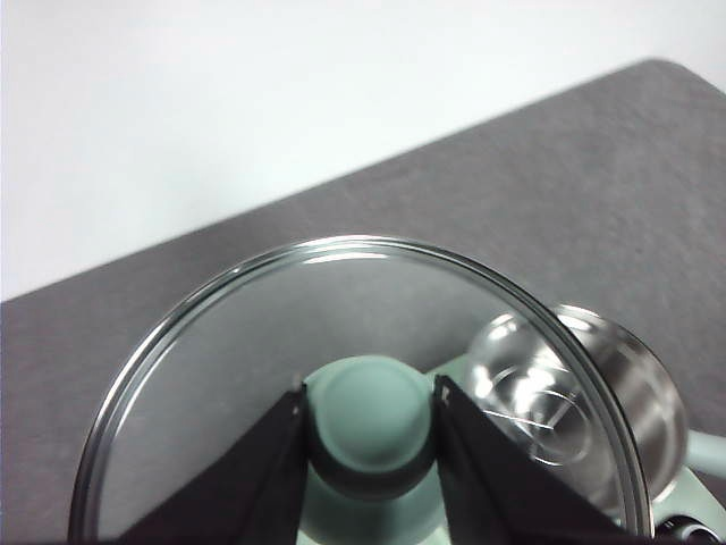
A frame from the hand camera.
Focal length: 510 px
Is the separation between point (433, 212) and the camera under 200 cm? yes
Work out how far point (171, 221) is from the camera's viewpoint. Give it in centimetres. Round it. ~61 cm
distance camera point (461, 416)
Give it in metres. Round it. ~0.10 m
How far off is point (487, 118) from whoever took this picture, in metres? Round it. ~0.77 m
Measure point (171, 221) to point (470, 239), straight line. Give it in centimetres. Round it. ~36 cm
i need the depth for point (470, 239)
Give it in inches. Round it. ~25 in
